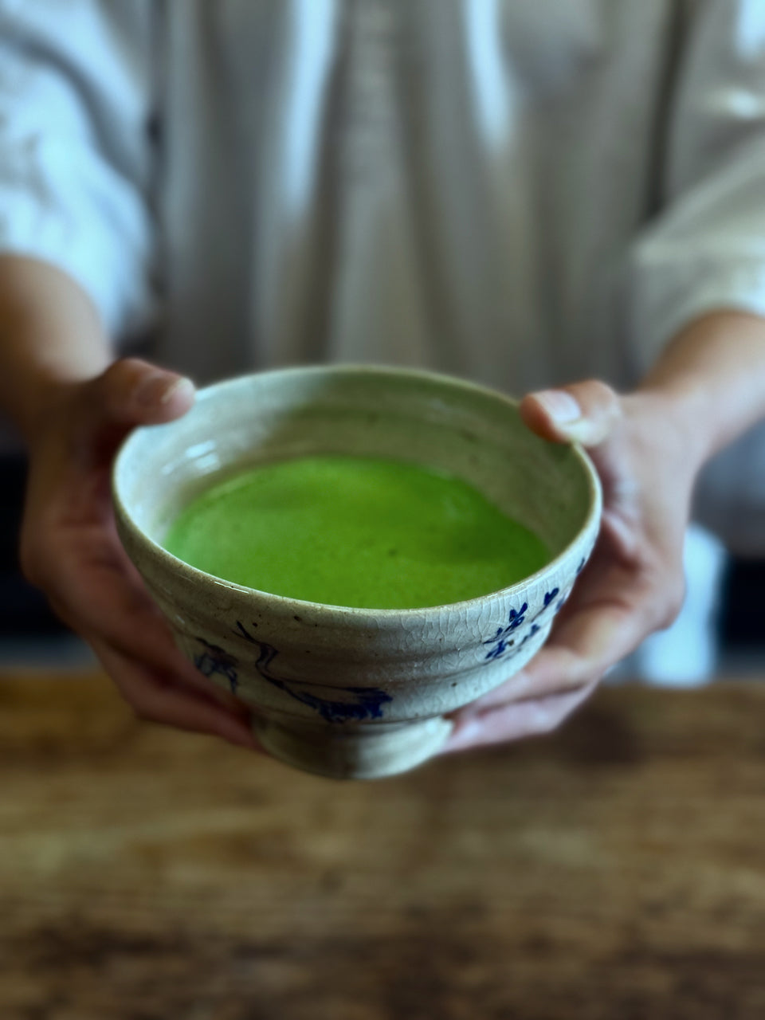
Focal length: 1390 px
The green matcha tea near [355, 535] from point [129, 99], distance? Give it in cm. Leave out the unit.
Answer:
25.8
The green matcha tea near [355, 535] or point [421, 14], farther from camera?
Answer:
point [421, 14]
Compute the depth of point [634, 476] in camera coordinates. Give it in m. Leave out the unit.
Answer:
0.409
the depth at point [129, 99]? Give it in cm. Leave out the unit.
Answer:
54.3
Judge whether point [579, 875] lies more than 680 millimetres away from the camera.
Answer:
No.
